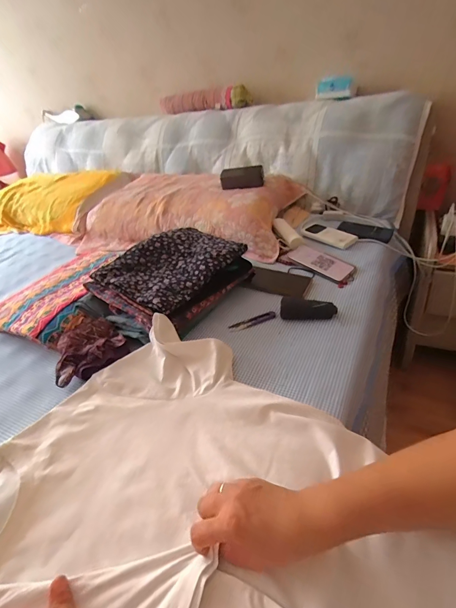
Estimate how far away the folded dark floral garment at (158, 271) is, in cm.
72.1
